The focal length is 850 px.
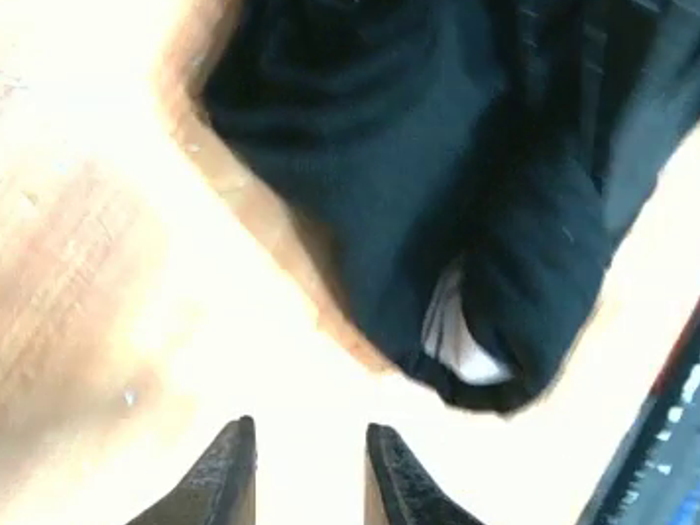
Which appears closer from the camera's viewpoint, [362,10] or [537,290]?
[362,10]

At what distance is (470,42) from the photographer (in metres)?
0.179

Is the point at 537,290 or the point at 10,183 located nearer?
the point at 10,183

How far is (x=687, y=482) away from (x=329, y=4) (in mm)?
317

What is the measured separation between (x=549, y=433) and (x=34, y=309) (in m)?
0.191

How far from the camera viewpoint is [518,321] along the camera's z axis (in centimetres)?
19.1

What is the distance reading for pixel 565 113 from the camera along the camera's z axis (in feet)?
0.605

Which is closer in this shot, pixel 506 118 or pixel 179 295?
pixel 179 295

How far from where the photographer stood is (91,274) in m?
0.143

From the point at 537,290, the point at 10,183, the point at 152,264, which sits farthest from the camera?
the point at 537,290

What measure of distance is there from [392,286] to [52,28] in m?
0.088

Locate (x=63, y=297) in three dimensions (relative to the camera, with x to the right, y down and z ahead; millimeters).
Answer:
(-48, 6, 141)

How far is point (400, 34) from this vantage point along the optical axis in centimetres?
16.3

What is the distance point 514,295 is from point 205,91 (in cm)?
8.1

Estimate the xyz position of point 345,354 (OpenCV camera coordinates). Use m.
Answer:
(-0.001, 0.022, 0.196)

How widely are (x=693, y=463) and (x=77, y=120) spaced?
341 mm

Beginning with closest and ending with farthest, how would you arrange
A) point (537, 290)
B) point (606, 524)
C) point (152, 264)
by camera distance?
point (152, 264) → point (537, 290) → point (606, 524)

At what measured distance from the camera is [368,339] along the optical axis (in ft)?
0.638

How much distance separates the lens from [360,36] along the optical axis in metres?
0.162

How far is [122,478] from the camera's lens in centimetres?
15.9

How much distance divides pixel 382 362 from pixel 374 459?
8.4 centimetres

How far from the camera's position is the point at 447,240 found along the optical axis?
189mm

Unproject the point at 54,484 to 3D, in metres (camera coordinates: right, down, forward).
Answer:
(-0.053, 0.040, 0.148)
